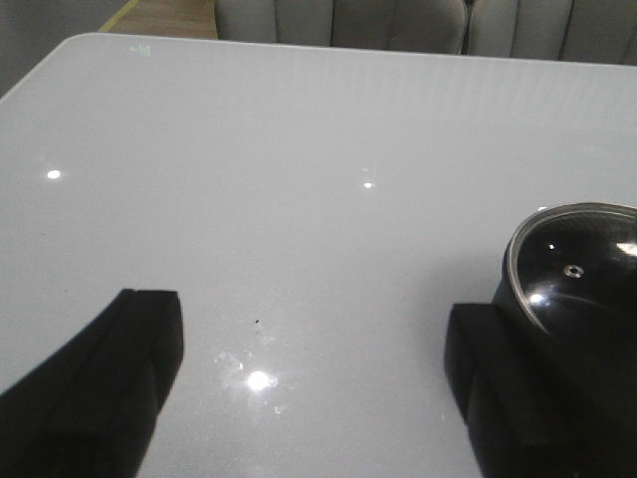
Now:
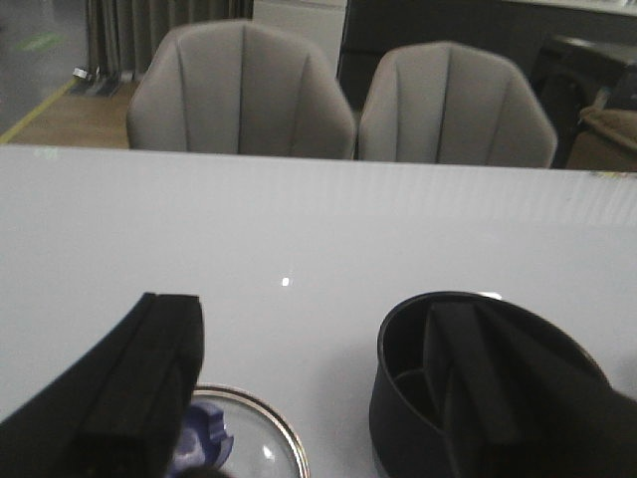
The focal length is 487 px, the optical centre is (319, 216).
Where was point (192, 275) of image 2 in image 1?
[280, 175]
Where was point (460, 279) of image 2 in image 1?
[585, 197]
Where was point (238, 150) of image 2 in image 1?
[330, 42]
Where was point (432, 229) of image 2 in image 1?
[554, 137]
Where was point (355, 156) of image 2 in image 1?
[463, 50]
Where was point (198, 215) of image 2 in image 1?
[287, 111]
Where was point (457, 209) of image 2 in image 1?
[586, 114]
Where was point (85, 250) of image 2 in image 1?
[173, 142]
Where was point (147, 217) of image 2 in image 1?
[235, 111]
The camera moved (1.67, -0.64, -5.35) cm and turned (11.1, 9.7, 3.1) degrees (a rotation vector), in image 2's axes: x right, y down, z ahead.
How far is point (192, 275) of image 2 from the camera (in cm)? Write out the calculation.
Match in image 1: (280, 175)
Lens distortion: small
Corrected for the turn = (280, 175) rotated by (-11.1, -9.7, -3.1) degrees = (195, 275)
Shift in x = 195 - 192 = 3 px, too small to triangulate
Depth by eye ~ 56.4 cm
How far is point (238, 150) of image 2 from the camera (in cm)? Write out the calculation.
Match in image 1: (330, 42)
Lens distortion: small
Corrected for the turn = (330, 42) rotated by (-11.1, -9.7, -3.1) degrees = (242, 143)
Shift in y = 143 - 150 = -7 px, too small to triangulate
Depth by eye ~ 116.5 cm
